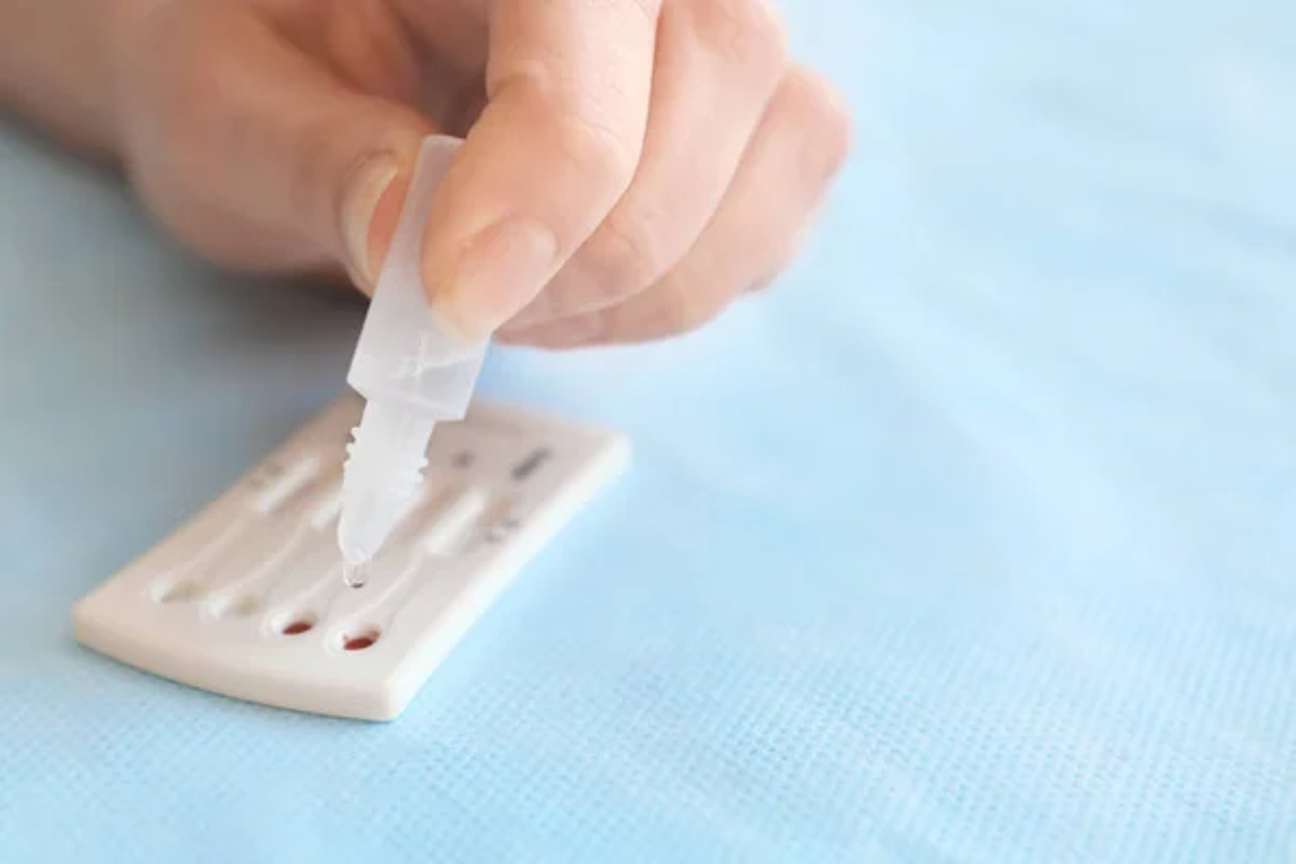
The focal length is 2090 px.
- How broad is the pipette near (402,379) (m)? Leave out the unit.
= 0.014
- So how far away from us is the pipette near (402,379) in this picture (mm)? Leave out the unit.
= 232
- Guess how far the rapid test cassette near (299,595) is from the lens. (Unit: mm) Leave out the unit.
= 256
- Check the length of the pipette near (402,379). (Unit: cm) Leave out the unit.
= 5.1
